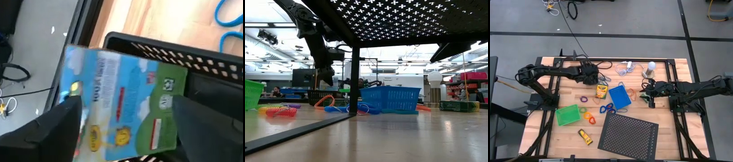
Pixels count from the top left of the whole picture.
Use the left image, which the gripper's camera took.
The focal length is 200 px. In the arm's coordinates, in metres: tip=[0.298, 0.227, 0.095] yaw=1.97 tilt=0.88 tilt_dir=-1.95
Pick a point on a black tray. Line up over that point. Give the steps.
Black tray: at (208, 63)
Going straight down, the gripper lands at: (189, 109)
Offset right in the image: about 0.029 m
Offset up in the image: about 0.029 m
Image right, in the arm's axes = (cos(yaw), sin(yaw)) = (cos(1.97), sin(1.97)) = (-0.389, 0.921)
Image up, in the arm's axes = (-sin(yaw), cos(yaw)) = (-0.921, -0.389)
Move = offset right * image right + offset up * image up = 0.029 * (-0.389, 0.921) + 0.029 * (-0.921, -0.389) = (-0.038, 0.015) m
Goal = tip + move = (0.298, 0.227) + (-0.038, 0.015) = (0.260, 0.242) m
Distance to move = sqrt((-0.038)^2 + 0.015^2) = 0.041 m
Lined up already (within 0.02 m)? 0.041 >= 0.02, so no
